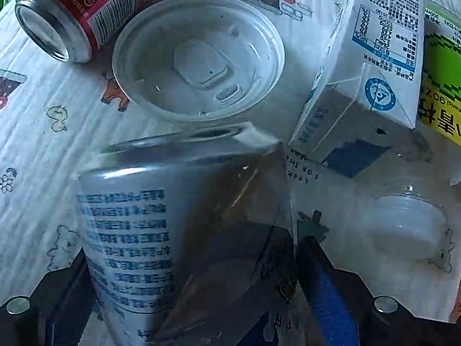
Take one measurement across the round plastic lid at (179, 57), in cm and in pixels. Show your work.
Actual span: about 9.8 cm
Endpoints: (112, 57), (284, 57)
Span in pixels = 284 - 112 = 172 px
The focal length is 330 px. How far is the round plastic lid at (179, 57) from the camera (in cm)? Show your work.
Depth = focal length * actual span / span in pixels = 330 * 9.8 / 172 = 18.8 cm
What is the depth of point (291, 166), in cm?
16.8
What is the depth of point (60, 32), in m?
0.153
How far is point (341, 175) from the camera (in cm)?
16.6
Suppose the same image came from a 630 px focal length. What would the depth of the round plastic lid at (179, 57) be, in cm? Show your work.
Depth = focal length * actual span / span in pixels = 630 * 9.8 / 172 = 35.9 cm
